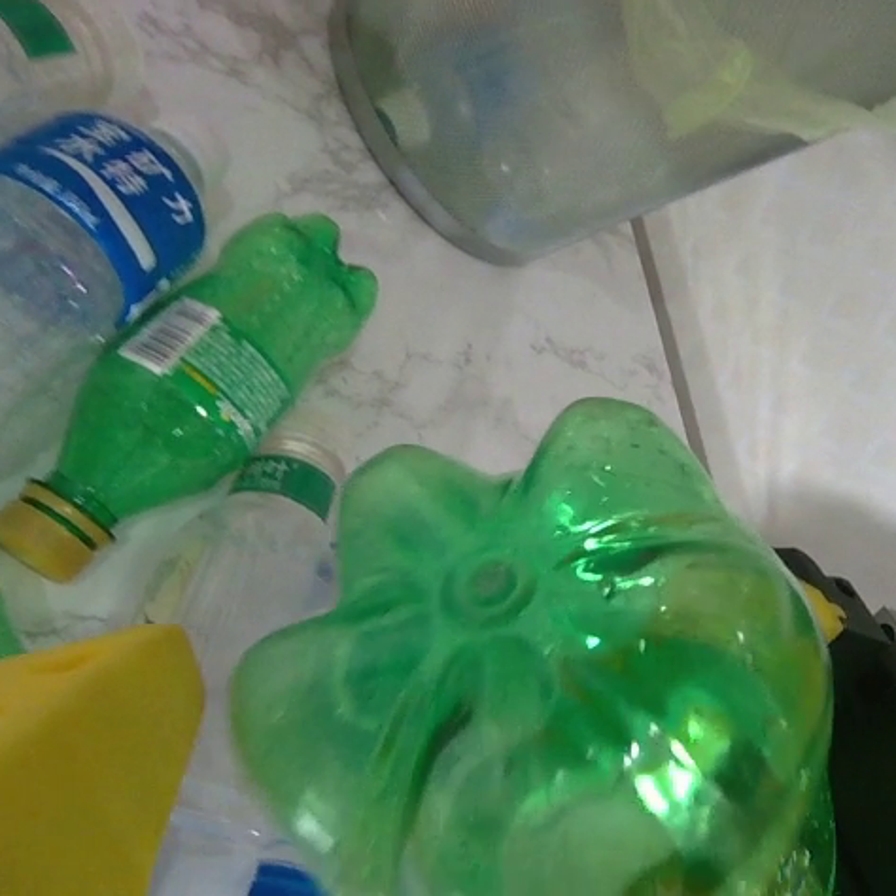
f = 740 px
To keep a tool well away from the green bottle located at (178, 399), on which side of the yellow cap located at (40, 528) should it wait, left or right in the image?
left

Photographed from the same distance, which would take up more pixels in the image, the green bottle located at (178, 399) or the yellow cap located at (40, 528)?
the green bottle

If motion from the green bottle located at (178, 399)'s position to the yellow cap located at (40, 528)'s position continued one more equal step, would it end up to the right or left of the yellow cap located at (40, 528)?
left

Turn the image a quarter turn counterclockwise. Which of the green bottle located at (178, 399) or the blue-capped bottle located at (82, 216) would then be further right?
the green bottle

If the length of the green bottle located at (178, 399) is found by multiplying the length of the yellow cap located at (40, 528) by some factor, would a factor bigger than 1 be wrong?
no

